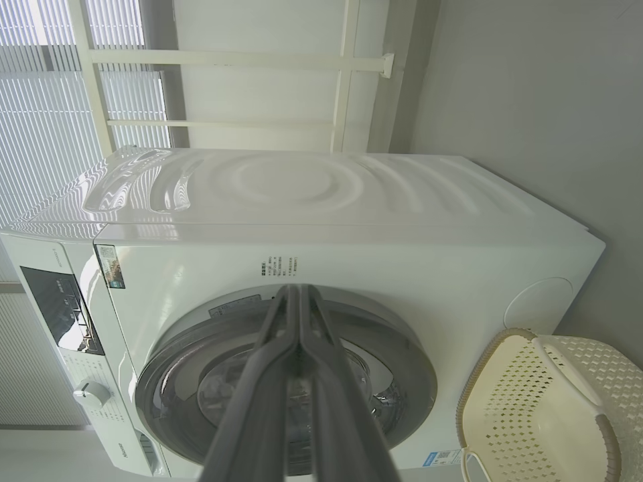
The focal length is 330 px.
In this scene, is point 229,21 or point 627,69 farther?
point 229,21

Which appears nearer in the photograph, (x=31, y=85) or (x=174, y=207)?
(x=174, y=207)

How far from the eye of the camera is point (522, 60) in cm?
69.6

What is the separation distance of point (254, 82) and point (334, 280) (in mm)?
1038

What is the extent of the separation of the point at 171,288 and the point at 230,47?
1.06m

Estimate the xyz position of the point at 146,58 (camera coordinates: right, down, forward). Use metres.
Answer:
(-0.614, -0.640, 1.127)

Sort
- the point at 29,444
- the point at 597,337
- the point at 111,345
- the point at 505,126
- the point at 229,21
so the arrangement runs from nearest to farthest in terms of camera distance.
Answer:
the point at 111,345 → the point at 597,337 → the point at 505,126 → the point at 229,21 → the point at 29,444

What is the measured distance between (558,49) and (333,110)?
80.0 cm

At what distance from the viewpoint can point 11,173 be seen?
1.36 metres

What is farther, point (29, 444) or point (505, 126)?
point (29, 444)

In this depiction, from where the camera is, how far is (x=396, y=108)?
114.6cm

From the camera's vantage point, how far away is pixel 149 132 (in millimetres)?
1297

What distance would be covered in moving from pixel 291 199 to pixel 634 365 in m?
0.53

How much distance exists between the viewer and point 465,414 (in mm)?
608

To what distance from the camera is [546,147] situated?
2.081 ft

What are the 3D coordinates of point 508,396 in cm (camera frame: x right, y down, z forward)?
(33.3, 28.0, 59.6)

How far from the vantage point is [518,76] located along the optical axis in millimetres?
707

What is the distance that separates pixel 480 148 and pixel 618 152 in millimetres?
337

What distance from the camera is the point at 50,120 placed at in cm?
131.2

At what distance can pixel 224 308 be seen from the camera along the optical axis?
1.387 feet

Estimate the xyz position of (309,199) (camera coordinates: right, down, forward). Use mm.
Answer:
(-23, -68, 546)

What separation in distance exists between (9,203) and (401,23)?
72.34 inches

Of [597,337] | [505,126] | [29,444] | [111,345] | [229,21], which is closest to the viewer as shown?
[111,345]
